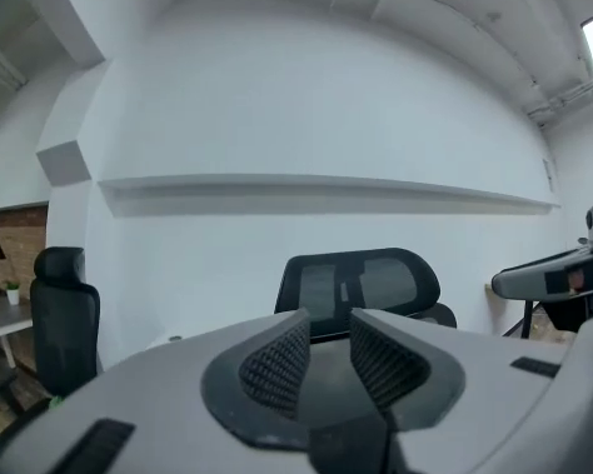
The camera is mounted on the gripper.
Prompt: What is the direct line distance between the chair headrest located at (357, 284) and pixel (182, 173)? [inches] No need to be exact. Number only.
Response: 31

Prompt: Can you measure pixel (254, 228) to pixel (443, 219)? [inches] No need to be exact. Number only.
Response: 46

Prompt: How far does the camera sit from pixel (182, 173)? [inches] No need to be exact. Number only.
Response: 28

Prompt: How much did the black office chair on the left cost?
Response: I can't tell the chair's price from the photo.

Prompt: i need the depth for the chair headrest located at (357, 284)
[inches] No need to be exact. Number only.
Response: 15

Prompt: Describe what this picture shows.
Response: A wide-angle view from a gripper with two dark, textured fingers over a pale tabletop, with black mesh office chairs around it and a large white wall behind.

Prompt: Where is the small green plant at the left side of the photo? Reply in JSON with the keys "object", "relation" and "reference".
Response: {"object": "small green plant", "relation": "in", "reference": "white pot"}

